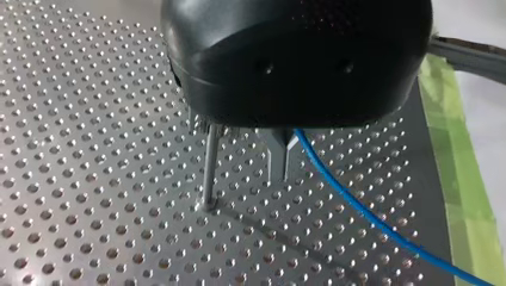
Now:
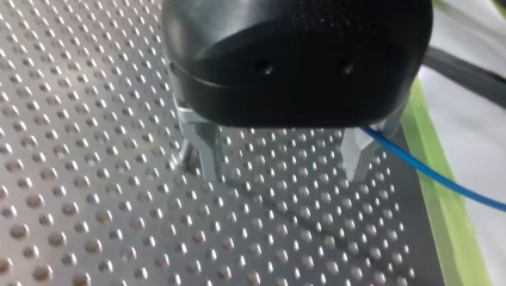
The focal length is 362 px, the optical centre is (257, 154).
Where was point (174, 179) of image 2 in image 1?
[197, 220]
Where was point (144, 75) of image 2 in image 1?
[175, 123]
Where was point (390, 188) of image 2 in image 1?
[411, 214]
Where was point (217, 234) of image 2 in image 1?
[233, 269]
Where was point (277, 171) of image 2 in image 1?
[292, 204]
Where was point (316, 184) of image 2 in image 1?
[331, 214]
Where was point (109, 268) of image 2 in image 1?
out of view
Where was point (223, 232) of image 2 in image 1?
[238, 268]
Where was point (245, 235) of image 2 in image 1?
[257, 269]
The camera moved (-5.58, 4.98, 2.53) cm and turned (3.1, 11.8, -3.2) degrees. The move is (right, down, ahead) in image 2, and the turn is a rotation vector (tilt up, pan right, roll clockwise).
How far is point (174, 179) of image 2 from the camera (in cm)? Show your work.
Match in image 1: (197, 220)
Lens distortion: small
Without the rotation = (197, 220) rotated by (-3.1, -11.8, 3.2) degrees = (111, 239)
Disparity in x = 111 − 174 = -63 px
Pixels from centre = 111 − 257 = -146 px
Depth = (focal length × move right − pixels from centre × move ahead) / disparity = (362 × (-5.58) − (-146) × 2.53) / (-63) = (-2019.96 − (-369.38)) / (-63) = -1650.58 / (-63) = 26.2 cm
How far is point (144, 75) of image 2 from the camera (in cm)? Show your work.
Match in image 1: (175, 123)
Lens distortion: small
Without the rotation = (175, 123) rotated by (-3.1, -11.8, 3.2) degrees = (94, 134)
Disparity in y = 134 − 75 = 59 px
Pixels from centre = 134 − 154 = -20 px
Depth = (focal length × move down − pixels from centre × move ahead) / disparity = (362 × 4.98 − (-20) × 2.53) / 59 = (1802.76 − (-50.6)) / 59 = 1853.36 / 59 = 31.4 cm
